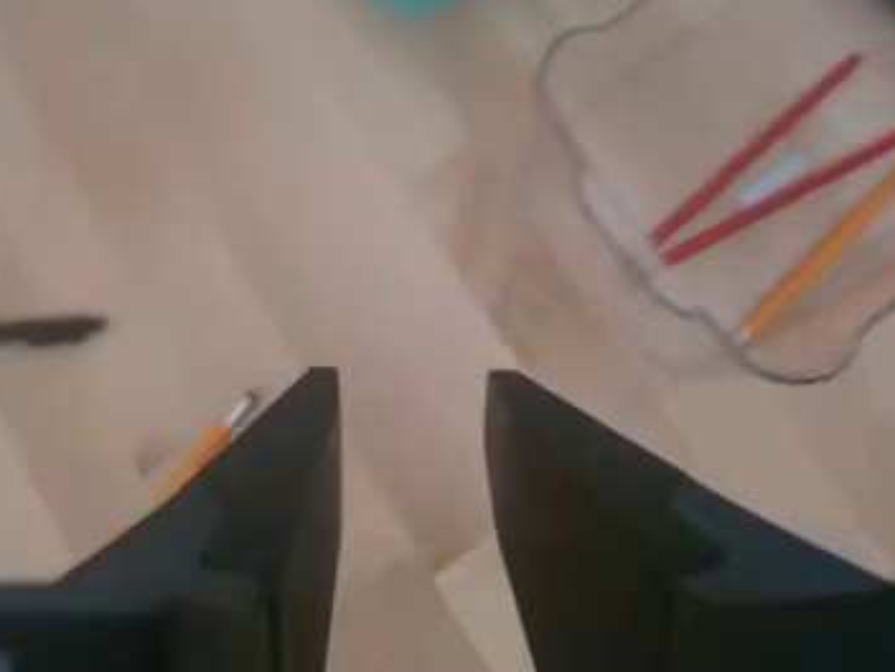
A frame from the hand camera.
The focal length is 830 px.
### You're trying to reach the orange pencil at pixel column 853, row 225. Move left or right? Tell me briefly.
right

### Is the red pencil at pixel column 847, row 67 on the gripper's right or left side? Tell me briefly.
Right!

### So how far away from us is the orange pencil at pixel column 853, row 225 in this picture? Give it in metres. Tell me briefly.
I'd say 0.420 m.

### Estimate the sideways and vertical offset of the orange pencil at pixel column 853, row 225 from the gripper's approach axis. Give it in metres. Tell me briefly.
Move 0.244 m to the right and 0.067 m down.

